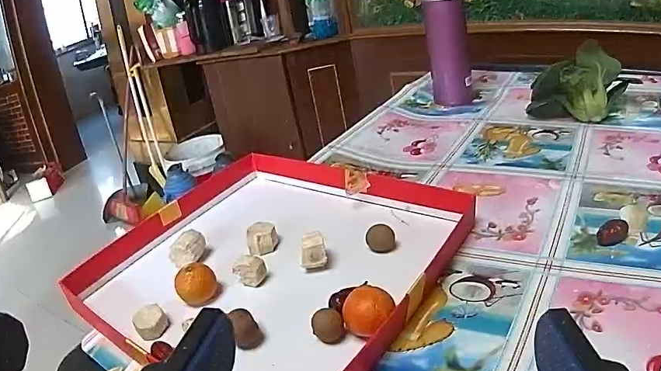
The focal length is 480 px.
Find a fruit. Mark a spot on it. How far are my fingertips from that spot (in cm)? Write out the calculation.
Where the fingertips would meet: pixel (388, 317), depth ≈ 12.9 cm
Fruit: pixel (370, 303), depth ≈ 28.3 cm
Ahead = object depth − fingertip depth = 28.3 − 12.9 = 15.4 cm
Right of the fingertips ≈ -1.0 cm
Down from the fingertips ≈ 3.5 cm
Straight-line distance = √(ahead² + right² + down²) = √(15.4² + (-1.0)² + 3.5²) = 15.8 cm
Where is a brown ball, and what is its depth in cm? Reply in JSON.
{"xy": [327, 320], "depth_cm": 28.9}
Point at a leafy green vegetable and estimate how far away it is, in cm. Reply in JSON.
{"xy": [582, 86], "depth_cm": 55.2}
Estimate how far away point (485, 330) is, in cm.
29.3
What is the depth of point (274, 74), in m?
1.63
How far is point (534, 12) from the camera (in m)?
1.39
